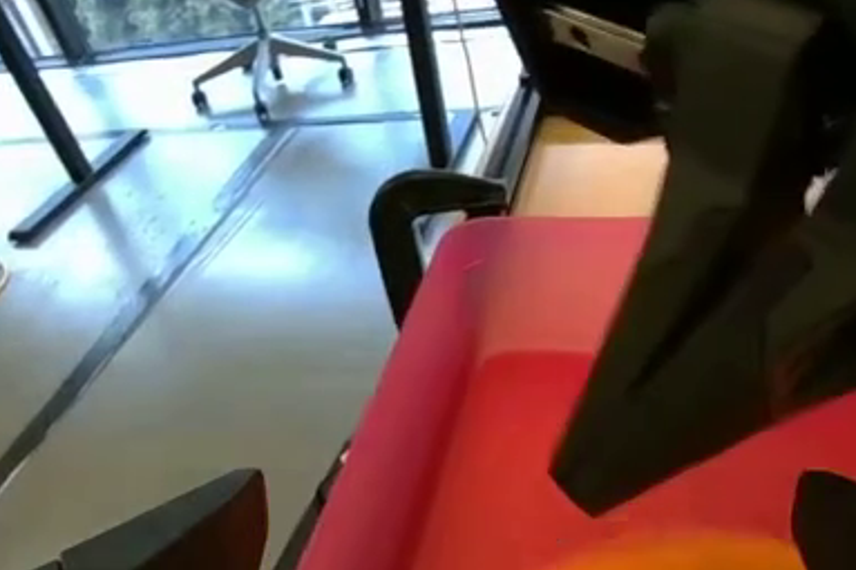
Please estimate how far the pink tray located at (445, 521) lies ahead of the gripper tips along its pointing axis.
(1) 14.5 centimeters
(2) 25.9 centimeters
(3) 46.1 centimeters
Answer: 1
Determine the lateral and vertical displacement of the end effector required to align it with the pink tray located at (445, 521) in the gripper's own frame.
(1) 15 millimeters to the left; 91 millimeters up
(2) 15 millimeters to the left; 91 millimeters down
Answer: 2
